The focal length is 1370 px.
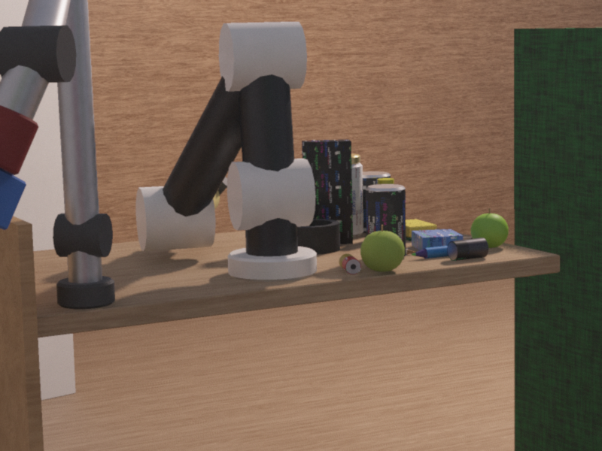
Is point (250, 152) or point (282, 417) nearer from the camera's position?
point (250, 152)

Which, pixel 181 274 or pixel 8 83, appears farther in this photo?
pixel 181 274

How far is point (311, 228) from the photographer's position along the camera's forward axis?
235.5 centimetres

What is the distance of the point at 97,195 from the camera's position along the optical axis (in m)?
1.959

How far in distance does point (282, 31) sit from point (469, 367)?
8.178 feet

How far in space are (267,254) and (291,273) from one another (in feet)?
0.169

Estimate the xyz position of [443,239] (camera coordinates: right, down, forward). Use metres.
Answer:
(0.244, 0.024, 2.356)

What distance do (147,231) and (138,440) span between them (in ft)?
5.214

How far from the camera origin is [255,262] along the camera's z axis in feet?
6.958

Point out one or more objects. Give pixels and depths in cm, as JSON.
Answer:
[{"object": "box", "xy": [332, 182], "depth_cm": 245.0}]

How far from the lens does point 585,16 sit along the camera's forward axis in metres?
6.772

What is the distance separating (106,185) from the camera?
16.698ft

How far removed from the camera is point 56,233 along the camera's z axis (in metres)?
1.946

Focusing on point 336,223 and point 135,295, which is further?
point 336,223

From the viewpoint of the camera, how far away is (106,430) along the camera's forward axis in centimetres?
383.5

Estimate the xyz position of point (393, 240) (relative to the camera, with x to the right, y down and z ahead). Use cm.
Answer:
(14.6, 2.3, 216.2)

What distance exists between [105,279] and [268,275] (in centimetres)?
26.8

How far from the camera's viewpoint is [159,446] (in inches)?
144.84
